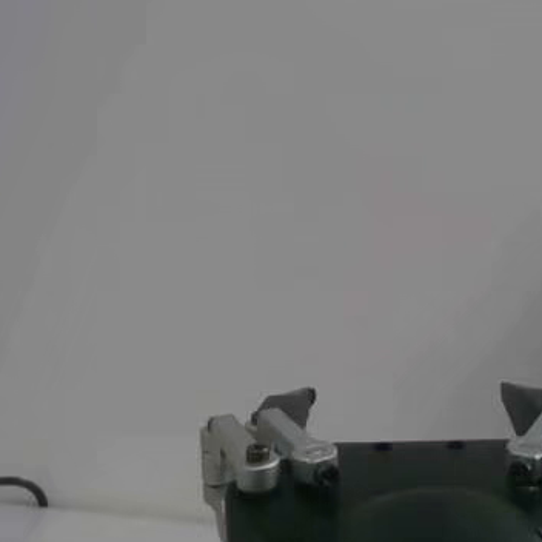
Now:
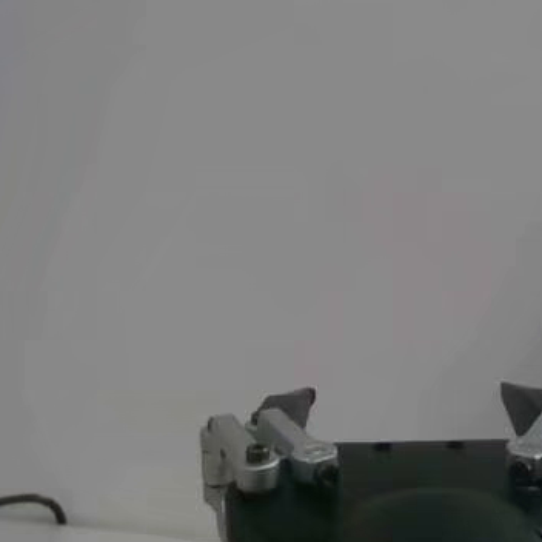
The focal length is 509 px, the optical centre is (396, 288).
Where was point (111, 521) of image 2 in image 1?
[92, 503]
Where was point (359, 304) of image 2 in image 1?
[339, 288]
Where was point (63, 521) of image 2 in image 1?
[45, 503]
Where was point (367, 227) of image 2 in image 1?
[347, 211]
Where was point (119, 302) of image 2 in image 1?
[97, 286]
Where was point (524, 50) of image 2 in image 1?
[507, 32]
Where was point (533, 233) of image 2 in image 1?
[515, 217]
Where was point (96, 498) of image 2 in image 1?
[76, 480]
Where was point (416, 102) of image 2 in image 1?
[397, 85]
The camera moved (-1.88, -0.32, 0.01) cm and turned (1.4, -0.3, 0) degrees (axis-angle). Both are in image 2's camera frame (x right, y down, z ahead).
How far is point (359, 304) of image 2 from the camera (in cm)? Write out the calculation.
Same point in image 1: (339, 288)
Lens distortion: small
Without the rotation = (339, 288) rotated by (-1.4, 0.3, 0) degrees = (342, 300)
Shift in x = 342 - 359 = -17 px
Pixels from centre = 342 - 396 = -54 px
Depth = (focal length · move right - pixels from centre · move ahead) / shift = (509 · (-1.88) - (-54) · 0.01) / (-17) = (-956.92 - (-0.54)) / (-17) = -956.38 / (-17) = 56.3 cm
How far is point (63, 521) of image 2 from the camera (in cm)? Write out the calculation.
Same point in image 1: (45, 503)
Lens distortion: too large to triangulate
Estimated depth ≈ 46.6 cm
